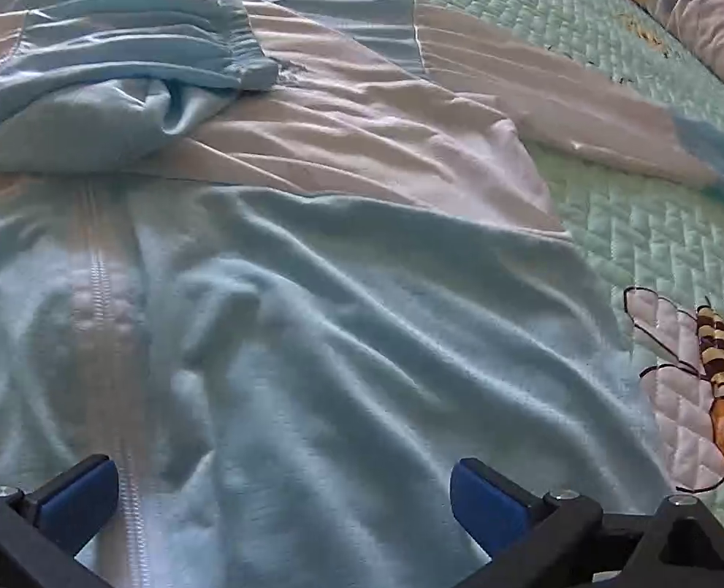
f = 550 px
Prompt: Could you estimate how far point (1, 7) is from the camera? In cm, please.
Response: approximately 27.5cm

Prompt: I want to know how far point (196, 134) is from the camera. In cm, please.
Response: approximately 23.6cm

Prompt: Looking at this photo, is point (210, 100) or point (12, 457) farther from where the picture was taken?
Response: point (210, 100)

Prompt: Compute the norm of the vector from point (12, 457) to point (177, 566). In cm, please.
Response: approximately 5.8cm

